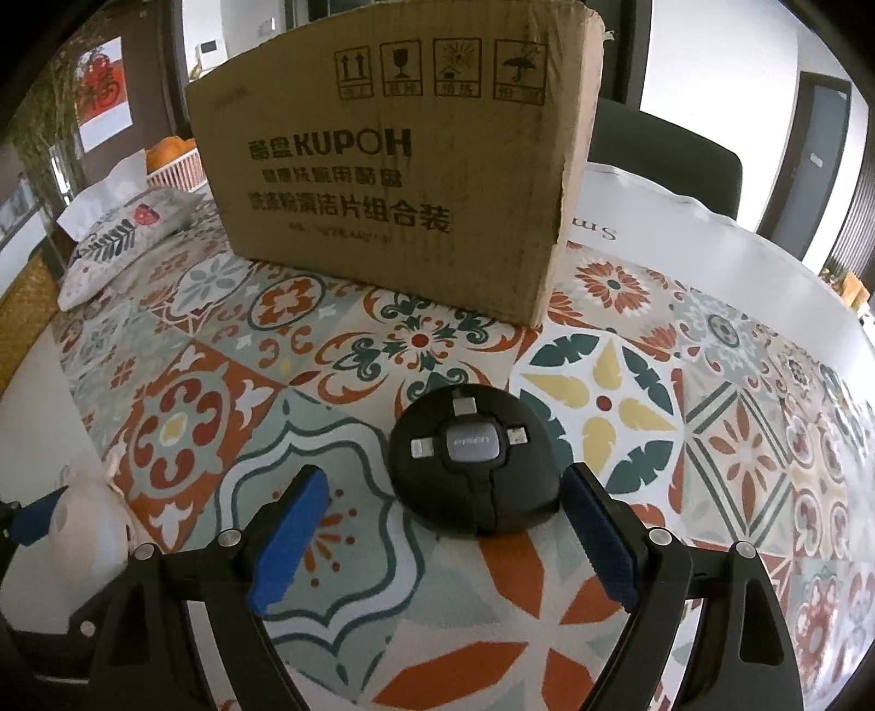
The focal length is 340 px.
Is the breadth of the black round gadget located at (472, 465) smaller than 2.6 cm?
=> No.
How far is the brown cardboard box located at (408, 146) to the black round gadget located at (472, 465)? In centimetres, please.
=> 11.9 cm.
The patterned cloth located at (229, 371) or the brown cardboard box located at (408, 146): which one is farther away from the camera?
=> The patterned cloth.
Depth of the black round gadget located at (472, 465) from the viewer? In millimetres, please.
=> 96 mm.
